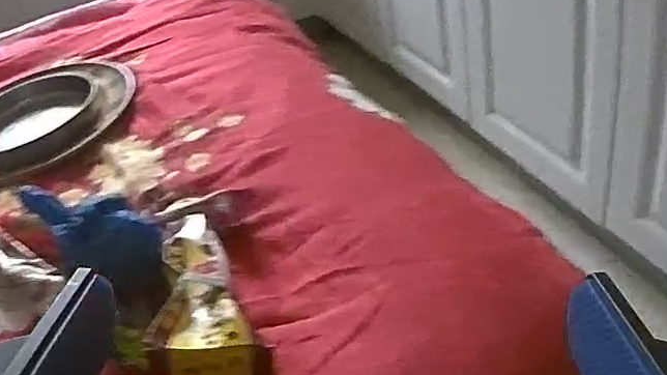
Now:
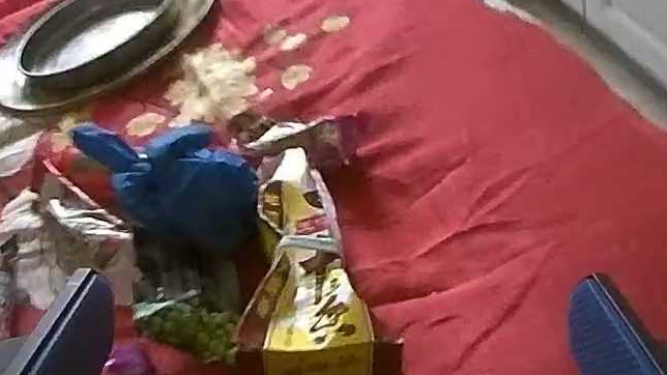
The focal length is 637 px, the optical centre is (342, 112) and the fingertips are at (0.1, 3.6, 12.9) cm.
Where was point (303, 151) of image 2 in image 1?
[202, 216]
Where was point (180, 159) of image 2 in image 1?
[105, 215]
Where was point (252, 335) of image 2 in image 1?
[158, 339]
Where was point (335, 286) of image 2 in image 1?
[223, 308]
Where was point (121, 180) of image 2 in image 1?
[59, 230]
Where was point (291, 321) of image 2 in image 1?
[189, 332]
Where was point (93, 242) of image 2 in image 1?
[32, 285]
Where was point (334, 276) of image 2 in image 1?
[223, 302]
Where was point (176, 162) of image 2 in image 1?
[102, 217]
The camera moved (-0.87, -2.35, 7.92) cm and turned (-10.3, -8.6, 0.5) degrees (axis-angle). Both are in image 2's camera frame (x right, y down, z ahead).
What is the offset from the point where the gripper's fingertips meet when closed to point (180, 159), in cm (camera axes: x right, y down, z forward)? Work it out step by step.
Match in image 1: (105, 215)
Lens distortion: too large to triangulate
Depth ≈ 26.1 cm
Right of the camera ≈ -6.8 cm
Down from the camera ≈ 1.9 cm
From the fingertips = (right, down, depth) - fingertips = (-6.8, 1.9, 26.1) - (0.1, 3.6, 12.9) = (-6.9, -1.7, 13.2) cm
Between the fingers? no
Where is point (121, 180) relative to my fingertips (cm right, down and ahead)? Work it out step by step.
Match in image 1: (59, 230)
Lens distortion: too large to triangulate
Depth ≈ 24.9 cm
Right of the camera ≈ -9.1 cm
Down from the camera ≈ 2.8 cm
From the fingertips = (right, down, depth) - fingertips = (-9.1, 2.8, 24.9) - (0.1, 3.6, 12.9) = (-9.2, -0.8, 12.0) cm
Between the fingers? no
